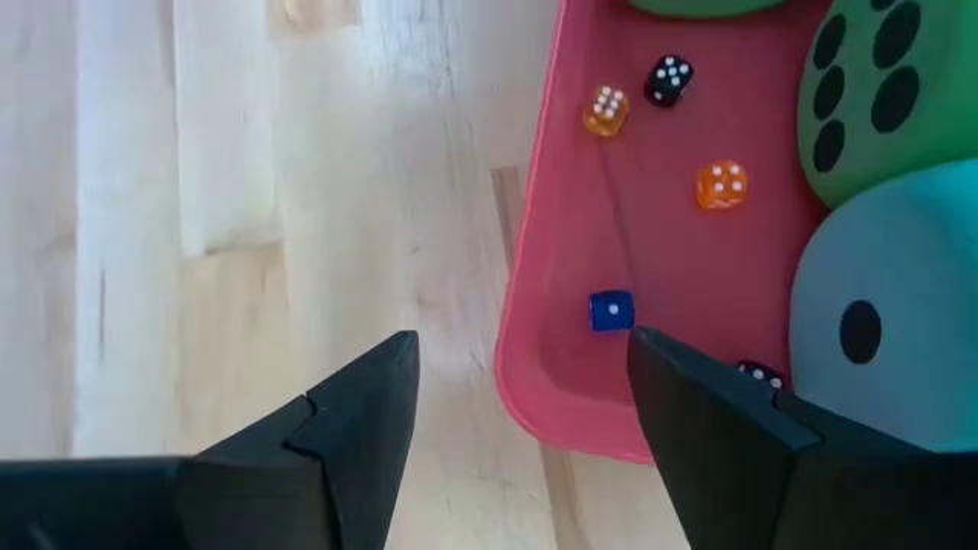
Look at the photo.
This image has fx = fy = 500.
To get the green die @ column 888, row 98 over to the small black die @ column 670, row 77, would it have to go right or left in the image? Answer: left
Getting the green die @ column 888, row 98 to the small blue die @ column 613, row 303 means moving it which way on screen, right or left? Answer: left
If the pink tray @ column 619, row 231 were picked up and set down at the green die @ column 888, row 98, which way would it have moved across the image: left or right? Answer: right
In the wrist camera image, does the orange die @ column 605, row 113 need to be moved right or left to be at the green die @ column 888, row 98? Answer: right
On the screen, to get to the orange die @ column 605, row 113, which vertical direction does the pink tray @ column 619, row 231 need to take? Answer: up
